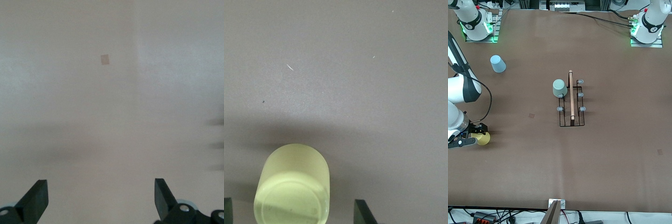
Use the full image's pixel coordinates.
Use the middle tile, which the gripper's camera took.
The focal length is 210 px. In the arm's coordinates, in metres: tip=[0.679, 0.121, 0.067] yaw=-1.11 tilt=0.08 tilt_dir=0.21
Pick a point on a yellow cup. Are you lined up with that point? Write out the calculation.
Yellow cup: at (293, 193)
Spot straight below the gripper: (295, 204)
Error right in the image ≈ -0.001 m
Error up in the image ≈ 0.014 m
Image right, in the arm's axes = (cos(yaw), sin(yaw)) = (cos(-1.11), sin(-1.11)) = (0.445, -0.896)
Image up, in the arm's axes = (-sin(yaw), cos(yaw)) = (0.896, 0.445)
Move = error right * image right + error up * image up = -0.001 * (0.445, -0.896) + 0.014 * (0.896, 0.445) = (0.012, 0.007) m
Target = tip + move = (0.679, 0.121) + (0.012, 0.007) = (0.691, 0.128) m
Distance to move = sqrt(0.012^2 + 0.007^2) = 0.014 m
Lined up (within 0.02 m)? 0.014 < 0.02, so yes
